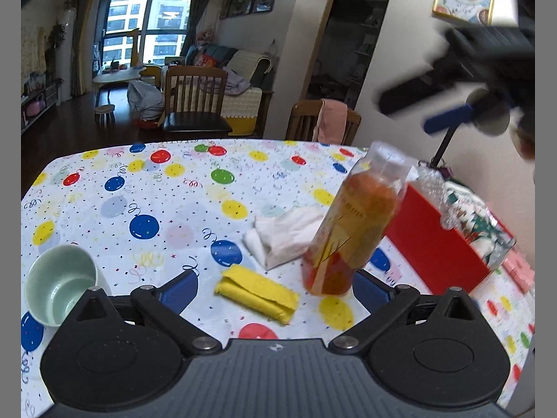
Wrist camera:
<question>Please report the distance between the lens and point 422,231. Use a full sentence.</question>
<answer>The distance from the camera to point 422,231 is 32.6 centimeters.</answer>
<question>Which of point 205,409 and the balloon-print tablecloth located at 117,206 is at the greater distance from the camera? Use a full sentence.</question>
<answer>Of point 205,409 and the balloon-print tablecloth located at 117,206, the camera is farther from the balloon-print tablecloth located at 117,206.</answer>
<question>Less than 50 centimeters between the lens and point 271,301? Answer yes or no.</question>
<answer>Yes.</answer>
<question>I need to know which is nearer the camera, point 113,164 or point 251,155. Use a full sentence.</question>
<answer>Looking at point 113,164 and point 251,155, what sits nearer the lens is point 113,164.</answer>
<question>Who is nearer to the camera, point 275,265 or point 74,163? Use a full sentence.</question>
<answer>Comparing how far point 275,265 and point 74,163 are from the camera, the nearer is point 275,265.</answer>
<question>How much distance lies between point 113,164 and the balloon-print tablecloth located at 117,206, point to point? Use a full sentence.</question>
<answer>The balloon-print tablecloth located at 117,206 lies at a distance from point 113,164 of about 13.0 centimeters.</answer>
